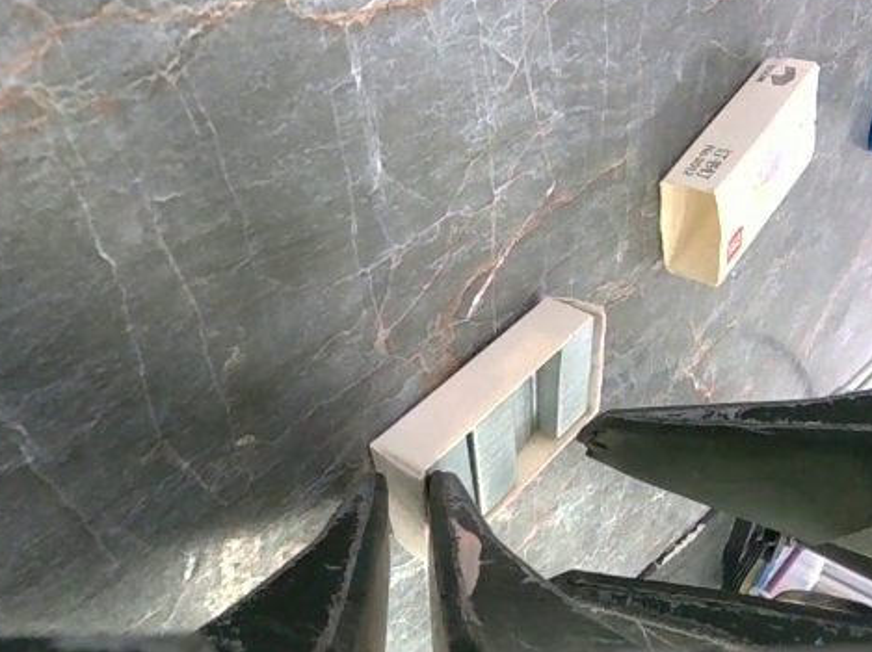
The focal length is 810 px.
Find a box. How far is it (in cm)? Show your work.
Position in the image: (729, 182)
Endpoints: (667, 264), (815, 63)
Apparent span = sqrt((815 - 667)^2 + (264 - 63)^2) = 250 px
Real span ≈ 6.2 cm
Depth = focal length * real span / apparent span = 810 * 6.2 / 250 = 20.1 cm
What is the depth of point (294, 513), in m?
0.141
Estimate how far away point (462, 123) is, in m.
0.133
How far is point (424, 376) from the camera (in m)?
0.154
